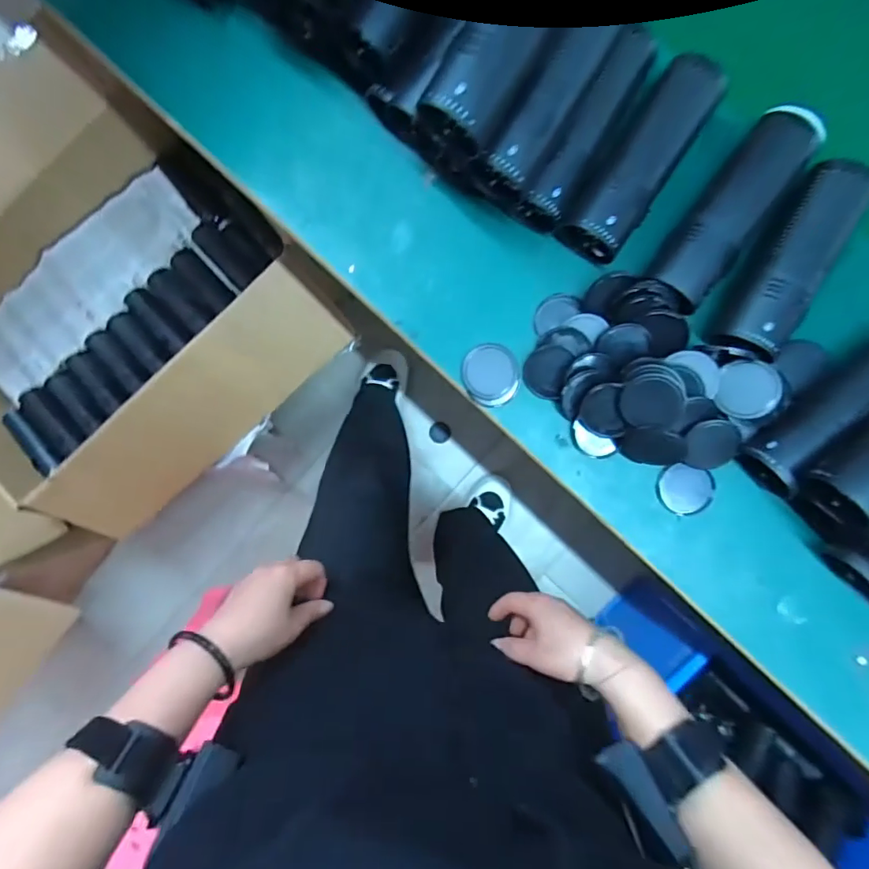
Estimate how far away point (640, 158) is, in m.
0.408
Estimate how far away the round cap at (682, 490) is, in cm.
47.2
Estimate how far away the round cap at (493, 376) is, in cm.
47.7
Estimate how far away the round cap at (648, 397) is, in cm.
44.0
